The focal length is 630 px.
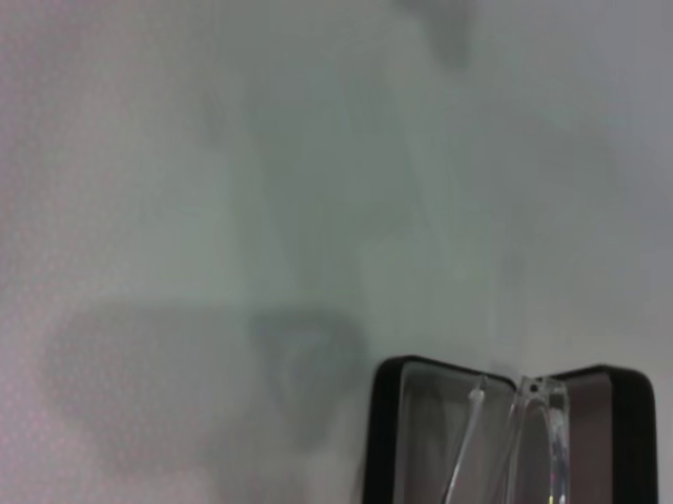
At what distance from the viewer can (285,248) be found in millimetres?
233

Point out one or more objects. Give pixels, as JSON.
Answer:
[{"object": "clear glasses", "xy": [537, 420]}, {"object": "case", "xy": [381, 440]}]

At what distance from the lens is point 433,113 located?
0.975 ft

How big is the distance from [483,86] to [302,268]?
14.9 centimetres

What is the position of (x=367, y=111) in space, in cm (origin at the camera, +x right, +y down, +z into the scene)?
(1.0, -6.1, 27.4)

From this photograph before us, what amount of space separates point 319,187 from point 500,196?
10.3 cm

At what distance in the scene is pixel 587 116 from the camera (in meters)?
0.36

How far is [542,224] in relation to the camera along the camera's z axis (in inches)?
12.57

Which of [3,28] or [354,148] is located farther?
[354,148]

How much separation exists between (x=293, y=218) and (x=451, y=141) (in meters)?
0.10

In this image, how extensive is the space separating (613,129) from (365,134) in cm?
18.2

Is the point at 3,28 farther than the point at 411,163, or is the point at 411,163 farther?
the point at 411,163

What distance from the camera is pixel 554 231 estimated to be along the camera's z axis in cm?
32.4

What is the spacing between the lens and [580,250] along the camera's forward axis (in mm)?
332

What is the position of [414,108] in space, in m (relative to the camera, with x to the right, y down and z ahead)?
(0.032, -0.066, 0.291)

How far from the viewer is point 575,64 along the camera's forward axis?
1.210ft

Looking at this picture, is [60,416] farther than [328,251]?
No

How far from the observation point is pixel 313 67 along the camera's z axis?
0.857 ft
